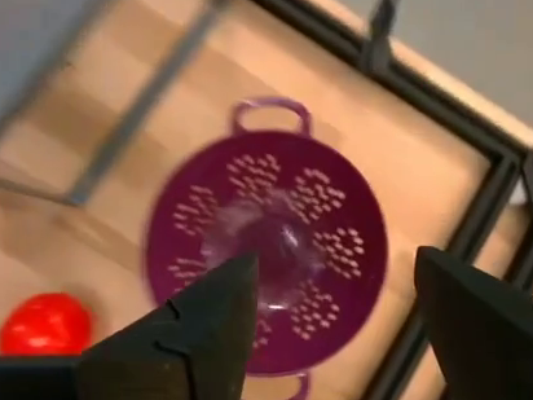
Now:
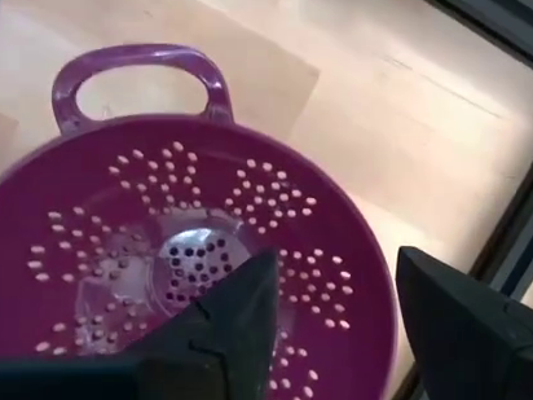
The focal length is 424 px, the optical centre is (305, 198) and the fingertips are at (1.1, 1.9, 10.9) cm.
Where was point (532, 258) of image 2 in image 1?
[467, 256]
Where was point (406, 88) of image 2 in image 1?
[395, 149]
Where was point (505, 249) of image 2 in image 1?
[454, 250]
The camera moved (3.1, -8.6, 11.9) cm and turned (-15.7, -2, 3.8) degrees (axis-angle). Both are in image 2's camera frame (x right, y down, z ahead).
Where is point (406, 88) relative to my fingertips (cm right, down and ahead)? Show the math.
In image 1: (395, 149)
Lens distortion: small
With the camera's turn undone = (395, 149) rotated by (15.7, 2, -3.8) degrees = (410, 16)
Parallax in y = 16 - 88 = -72 px
Pixels from centre = 16 - 198 = -182 px
Depth = (focal length * move down - pixels from centre * move ahead) / parallax = (424 * (-8.6) - (-182) * 11.9) / (-72) = (-3646.4 - (-2165.8)) / (-72) = -1480.6 / (-72) = 20.6 cm
Right of the camera = (x - centre x) * depth / focal length = (406 - 305) * 20.6 / 424 = 4.9 cm
Down from the camera = (y - centre y) * depth / focal length = (88 - 198) * 20.6 / 424 = -5.3 cm
From the fingertips = (right, down, depth) - fingertips = (4.9, -5.3, 20.6) - (1.1, 1.9, 10.9) = (3.8, -7.2, 9.7) cm
Between the fingers? no
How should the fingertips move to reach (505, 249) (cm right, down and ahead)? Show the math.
In image 1: (454, 250)
Lens distortion: small
With the camera's turn undone = (454, 250) rotated by (15.7, 2, -3.8) degrees = (471, 122)
Parallax in y = 122 - 249 = -127 px
Pixels from centre = 122 - 198 = -76 px
Depth = (focal length * move down - pixels from centre * move ahead) / parallax = (424 * (-8.6) - (-76) * 11.9) / (-127) = (-3646.4 - (-904.4)) / (-127) = -2742 / (-127) = 21.6 cm
Right of the camera = (x - centre x) * depth / focal length = (505 - 305) * 21.6 / 424 = 10.2 cm
Down from the camera = (y - centre y) * depth / focal length = (249 - 198) * 21.6 / 424 = 2.6 cm
From the fingertips = (right, down, depth) - fingertips = (10.2, 2.6, 21.6) - (1.1, 1.9, 10.9) = (9.1, 0.7, 10.7) cm
Between the fingers? no
